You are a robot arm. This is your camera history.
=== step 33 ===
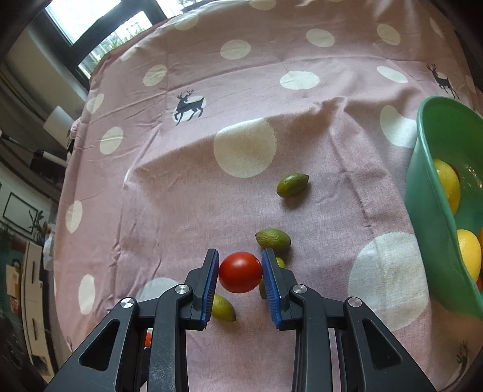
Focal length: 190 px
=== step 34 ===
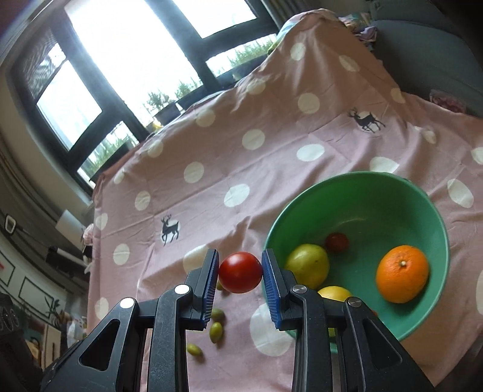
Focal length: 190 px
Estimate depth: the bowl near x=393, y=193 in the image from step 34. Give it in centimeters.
Its depth is about 16.9 cm.
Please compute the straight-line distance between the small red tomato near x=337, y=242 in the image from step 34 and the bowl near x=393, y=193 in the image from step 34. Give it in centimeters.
They're about 9.7 cm apart.
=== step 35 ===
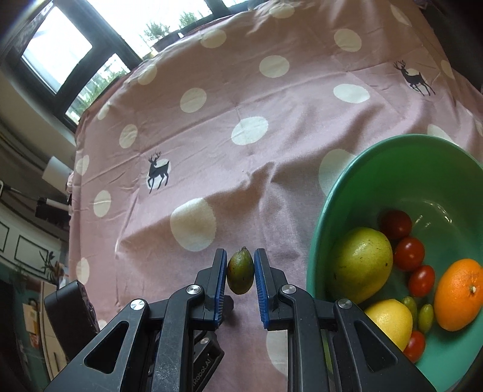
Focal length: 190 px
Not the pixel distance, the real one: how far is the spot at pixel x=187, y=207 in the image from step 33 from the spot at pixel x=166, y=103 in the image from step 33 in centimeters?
26.2 cm or so.
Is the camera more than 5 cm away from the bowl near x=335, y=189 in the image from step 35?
yes
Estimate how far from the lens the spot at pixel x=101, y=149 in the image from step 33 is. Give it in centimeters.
It's about 31.5 cm away.
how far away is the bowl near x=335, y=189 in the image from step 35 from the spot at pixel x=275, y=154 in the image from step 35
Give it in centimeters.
Estimated: 13.9 cm.
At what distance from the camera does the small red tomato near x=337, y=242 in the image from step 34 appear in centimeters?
21.4 cm.
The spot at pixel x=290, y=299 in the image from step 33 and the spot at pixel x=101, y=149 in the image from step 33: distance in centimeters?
Close to 44.0 cm.
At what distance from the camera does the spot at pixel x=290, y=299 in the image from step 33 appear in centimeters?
The depth is 7.4 cm.
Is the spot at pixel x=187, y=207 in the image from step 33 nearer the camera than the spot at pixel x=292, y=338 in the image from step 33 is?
no
